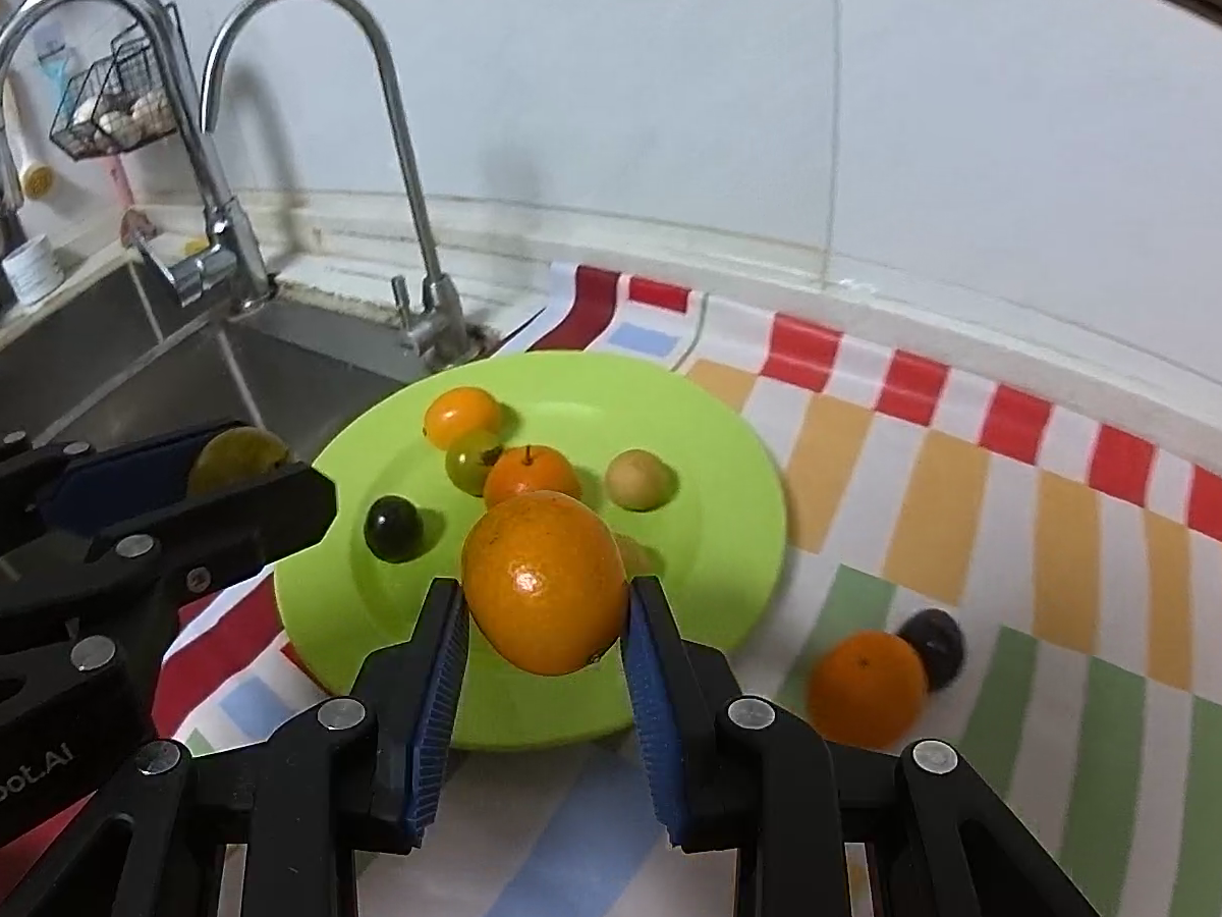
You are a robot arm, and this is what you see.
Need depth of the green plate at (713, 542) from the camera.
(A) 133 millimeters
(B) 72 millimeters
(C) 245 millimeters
C
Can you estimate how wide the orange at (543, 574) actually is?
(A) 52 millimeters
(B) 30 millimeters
B
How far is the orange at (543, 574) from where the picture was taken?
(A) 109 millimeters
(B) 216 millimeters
A
